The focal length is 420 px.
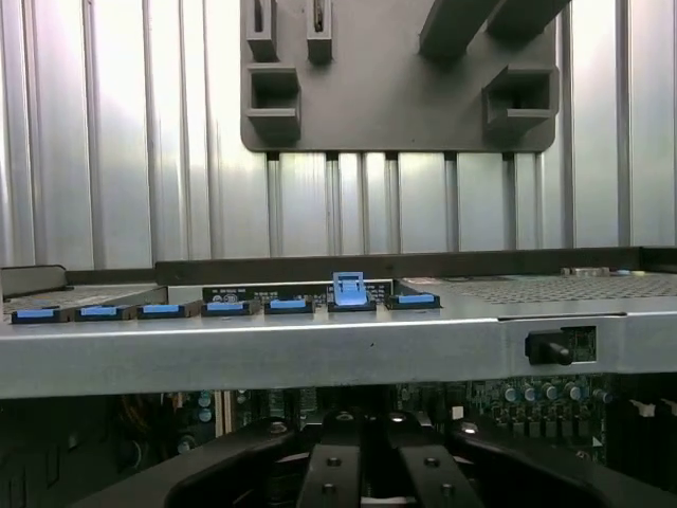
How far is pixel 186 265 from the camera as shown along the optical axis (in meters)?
0.264

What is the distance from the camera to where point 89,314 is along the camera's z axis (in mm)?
132

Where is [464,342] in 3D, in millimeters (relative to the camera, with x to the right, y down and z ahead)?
(35, 23, 113)

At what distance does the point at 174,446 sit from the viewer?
0.257 meters

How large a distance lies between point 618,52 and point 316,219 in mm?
237

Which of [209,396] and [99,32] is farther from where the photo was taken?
[99,32]

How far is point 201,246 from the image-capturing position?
0.280 metres

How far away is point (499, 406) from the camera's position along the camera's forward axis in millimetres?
264

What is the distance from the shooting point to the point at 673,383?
262 millimetres

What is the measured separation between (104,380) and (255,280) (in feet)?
0.506

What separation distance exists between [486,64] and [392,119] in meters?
0.073

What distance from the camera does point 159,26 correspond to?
280 mm

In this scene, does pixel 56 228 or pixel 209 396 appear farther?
pixel 56 228

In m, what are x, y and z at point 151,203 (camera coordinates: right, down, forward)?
(-0.125, -0.037, 0.279)

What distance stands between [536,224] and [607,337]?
18.5 centimetres

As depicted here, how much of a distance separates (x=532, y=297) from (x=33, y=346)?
0.520 feet

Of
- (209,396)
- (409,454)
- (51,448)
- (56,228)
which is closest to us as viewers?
(409,454)

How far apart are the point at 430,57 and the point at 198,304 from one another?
22.8 centimetres

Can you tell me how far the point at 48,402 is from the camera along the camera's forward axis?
0.520 ft

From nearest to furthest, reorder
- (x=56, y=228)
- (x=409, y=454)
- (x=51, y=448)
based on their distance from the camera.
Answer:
(x=409, y=454)
(x=51, y=448)
(x=56, y=228)

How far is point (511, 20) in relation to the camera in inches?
10.32

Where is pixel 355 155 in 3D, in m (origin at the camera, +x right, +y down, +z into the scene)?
(0.013, -0.070, 0.282)
